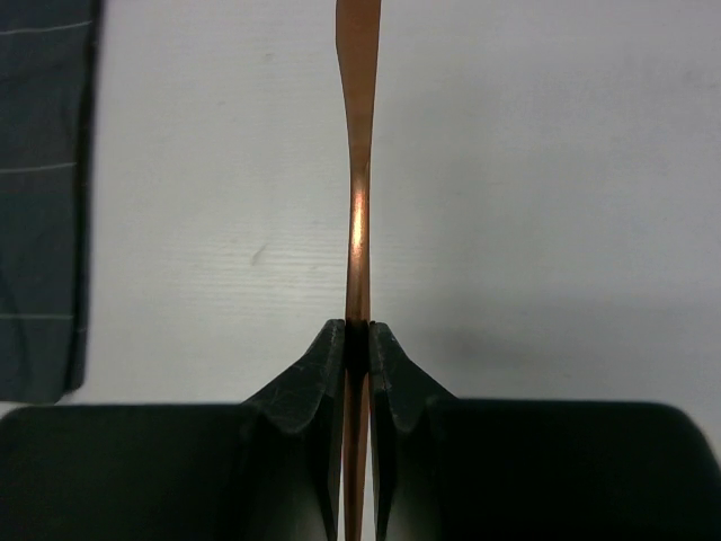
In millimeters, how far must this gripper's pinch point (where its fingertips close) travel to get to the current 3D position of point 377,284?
96

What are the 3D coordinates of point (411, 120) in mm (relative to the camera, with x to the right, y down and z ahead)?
(31, -83, 248)

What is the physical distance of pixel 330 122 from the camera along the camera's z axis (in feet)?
0.827

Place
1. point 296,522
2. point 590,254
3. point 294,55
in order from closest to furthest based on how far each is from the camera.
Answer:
point 296,522 < point 590,254 < point 294,55

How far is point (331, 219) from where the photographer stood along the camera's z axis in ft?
0.816

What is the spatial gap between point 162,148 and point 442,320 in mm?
190

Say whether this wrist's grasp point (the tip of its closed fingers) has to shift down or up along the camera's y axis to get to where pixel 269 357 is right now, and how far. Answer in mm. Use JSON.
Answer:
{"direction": "down", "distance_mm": 29}

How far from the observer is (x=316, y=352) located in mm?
111

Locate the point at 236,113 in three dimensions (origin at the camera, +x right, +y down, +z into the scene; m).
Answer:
(-0.070, -0.091, 0.258)

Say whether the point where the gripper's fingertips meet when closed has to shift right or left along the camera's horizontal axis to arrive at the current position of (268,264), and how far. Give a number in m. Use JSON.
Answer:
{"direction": "left", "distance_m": 0.049}

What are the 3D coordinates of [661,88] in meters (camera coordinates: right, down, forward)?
(0.164, -0.097, 0.236)

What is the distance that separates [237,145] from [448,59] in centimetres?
13.0

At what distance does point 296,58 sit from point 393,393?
23.0cm

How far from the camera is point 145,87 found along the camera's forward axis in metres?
0.264

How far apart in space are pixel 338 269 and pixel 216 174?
91 mm

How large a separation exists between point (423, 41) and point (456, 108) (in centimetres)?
4.4

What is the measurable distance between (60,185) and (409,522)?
284 millimetres

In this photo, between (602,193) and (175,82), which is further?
(175,82)

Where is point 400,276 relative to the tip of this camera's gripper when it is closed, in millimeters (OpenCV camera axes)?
(24, -16, 94)

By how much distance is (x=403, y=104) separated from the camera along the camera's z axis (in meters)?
0.249

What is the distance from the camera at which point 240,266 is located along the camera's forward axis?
252 millimetres

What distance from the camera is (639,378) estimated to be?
227 mm

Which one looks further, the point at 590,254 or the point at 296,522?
the point at 590,254

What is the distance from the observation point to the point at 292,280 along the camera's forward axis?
24.8 cm

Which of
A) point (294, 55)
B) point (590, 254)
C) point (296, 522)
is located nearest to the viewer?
point (296, 522)

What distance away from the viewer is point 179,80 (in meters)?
0.263

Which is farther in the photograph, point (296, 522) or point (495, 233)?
point (495, 233)
